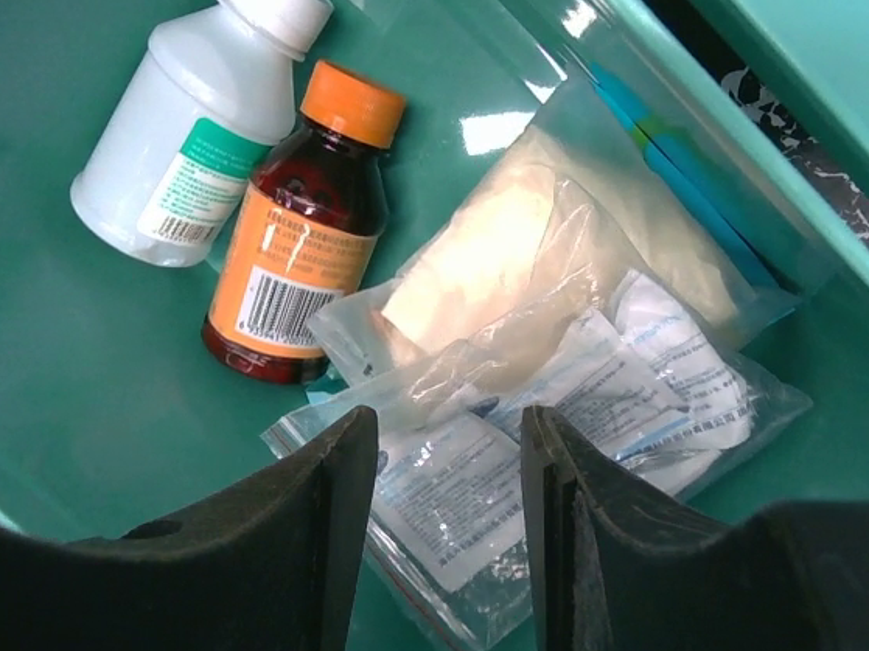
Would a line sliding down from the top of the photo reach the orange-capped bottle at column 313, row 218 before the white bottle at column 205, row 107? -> no
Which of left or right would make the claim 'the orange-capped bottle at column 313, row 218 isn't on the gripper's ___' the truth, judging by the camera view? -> right
